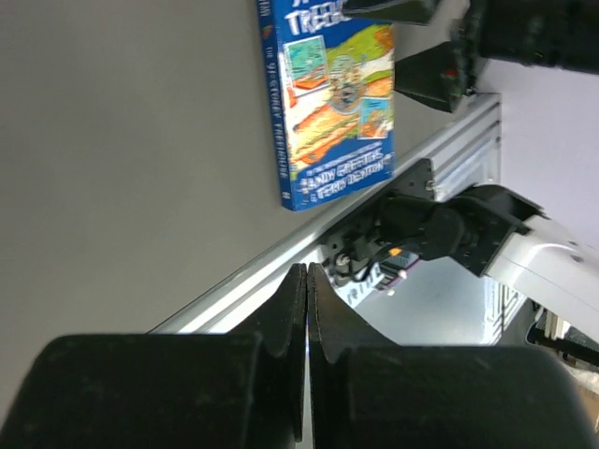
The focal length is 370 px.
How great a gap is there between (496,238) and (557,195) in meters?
0.376

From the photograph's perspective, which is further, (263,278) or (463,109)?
(463,109)

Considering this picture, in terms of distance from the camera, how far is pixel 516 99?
556 mm

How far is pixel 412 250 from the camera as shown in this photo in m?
0.387

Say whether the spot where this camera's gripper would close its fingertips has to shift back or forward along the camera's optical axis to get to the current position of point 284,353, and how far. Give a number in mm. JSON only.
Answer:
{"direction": "back", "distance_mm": 88}

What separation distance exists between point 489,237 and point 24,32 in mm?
352

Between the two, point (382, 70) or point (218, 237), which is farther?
point (382, 70)

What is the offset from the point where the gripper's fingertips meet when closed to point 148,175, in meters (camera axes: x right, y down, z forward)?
(-0.107, -0.053, 0.099)

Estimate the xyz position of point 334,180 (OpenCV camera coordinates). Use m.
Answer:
(0.028, -0.042, 0.344)

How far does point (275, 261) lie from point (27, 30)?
0.237 metres

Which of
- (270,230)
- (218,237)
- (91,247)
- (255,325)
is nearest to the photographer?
(255,325)

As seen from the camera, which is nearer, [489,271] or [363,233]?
[489,271]

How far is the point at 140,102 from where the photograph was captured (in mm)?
234

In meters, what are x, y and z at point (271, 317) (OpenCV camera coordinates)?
(-0.008, 0.023, 0.090)

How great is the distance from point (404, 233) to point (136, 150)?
10.63 inches

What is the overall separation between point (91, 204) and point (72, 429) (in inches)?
9.13

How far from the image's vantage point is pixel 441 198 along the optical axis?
52.4 cm

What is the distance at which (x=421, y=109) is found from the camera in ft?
1.461

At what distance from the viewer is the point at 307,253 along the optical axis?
37.1cm

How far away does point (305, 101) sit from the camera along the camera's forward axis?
0.302 m

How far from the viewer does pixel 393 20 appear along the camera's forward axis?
26.7 centimetres

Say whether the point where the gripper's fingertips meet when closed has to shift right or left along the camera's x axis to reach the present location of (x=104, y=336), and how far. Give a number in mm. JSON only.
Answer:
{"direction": "left", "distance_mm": 20}

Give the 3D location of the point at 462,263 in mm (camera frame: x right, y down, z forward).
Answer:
(151, 36, 347)

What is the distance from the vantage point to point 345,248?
0.397 meters

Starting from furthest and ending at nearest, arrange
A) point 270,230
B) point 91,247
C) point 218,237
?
point 270,230
point 218,237
point 91,247

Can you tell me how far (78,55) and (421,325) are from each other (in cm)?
55.9

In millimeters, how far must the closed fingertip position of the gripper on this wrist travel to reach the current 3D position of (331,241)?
232
